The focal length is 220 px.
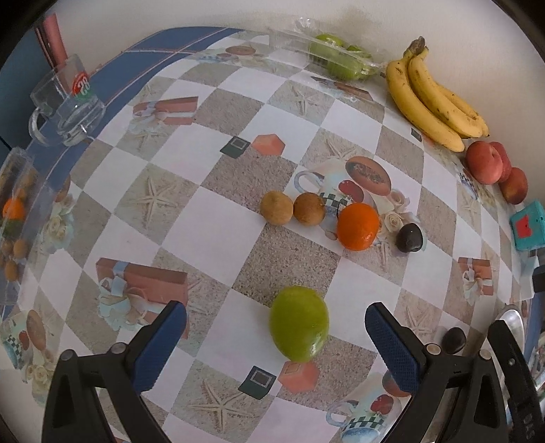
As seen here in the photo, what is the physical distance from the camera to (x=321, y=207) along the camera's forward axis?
16.1cm

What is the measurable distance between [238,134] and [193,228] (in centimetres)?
10.5

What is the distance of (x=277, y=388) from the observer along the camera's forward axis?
0.12m

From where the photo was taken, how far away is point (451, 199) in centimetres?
20.6

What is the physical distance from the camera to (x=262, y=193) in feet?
0.60

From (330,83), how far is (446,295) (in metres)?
0.31

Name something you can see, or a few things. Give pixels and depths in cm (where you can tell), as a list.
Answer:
- dark plum [409, 238]: 16.1 cm
- glass mug [66, 104]
- green lime-like fruit [299, 328]: 11.8 cm

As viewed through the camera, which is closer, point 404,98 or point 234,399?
point 234,399

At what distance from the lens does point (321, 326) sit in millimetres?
117

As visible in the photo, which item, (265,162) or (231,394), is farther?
(265,162)

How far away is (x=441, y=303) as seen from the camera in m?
0.16

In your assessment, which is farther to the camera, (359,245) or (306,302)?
(359,245)

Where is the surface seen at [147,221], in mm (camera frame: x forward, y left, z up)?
(164, 107, 2)

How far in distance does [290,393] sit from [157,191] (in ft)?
0.67

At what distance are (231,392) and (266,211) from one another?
0.466ft

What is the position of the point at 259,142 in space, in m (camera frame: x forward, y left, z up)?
(0.202, 0.013, 0.078)

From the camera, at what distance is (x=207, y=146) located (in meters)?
0.20

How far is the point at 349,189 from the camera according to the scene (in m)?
0.19
